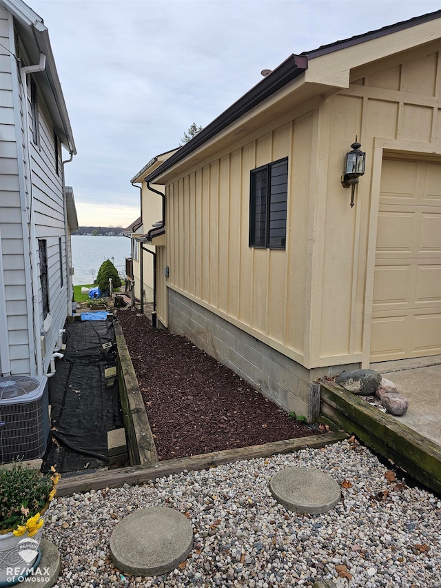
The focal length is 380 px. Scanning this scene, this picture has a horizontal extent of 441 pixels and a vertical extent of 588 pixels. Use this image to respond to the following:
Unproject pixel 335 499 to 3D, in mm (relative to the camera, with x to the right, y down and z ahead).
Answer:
(819, 1465, 2701)

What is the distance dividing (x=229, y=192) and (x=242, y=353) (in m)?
2.64

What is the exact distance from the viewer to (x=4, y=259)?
4613 millimetres

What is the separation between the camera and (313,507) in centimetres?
263

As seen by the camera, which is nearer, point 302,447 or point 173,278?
point 302,447

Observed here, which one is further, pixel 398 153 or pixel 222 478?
pixel 398 153

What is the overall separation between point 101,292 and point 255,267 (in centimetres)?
1705

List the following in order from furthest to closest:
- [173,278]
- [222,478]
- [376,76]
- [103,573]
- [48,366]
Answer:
[173,278] → [48,366] → [376,76] → [222,478] → [103,573]

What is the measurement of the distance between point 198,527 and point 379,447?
1.68 meters

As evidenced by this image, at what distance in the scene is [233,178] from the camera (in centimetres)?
606

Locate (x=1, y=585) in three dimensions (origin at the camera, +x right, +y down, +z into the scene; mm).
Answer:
(-1150, 1527, 1983)

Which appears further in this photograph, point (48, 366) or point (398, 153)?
point (48, 366)

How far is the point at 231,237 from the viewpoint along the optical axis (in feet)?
20.4

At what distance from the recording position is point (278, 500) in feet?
9.09

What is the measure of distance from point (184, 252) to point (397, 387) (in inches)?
248

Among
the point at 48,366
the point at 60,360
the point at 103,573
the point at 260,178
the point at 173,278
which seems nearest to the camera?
the point at 103,573

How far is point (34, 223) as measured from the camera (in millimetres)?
5172

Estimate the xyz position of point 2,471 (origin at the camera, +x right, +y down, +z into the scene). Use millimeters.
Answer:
(-1291, 1052, 2240)

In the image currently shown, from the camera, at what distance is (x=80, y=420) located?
568 cm

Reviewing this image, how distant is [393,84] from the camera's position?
3949mm

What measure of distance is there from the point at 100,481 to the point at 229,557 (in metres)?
1.20

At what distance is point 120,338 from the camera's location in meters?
8.69

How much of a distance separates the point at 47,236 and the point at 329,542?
21.4ft
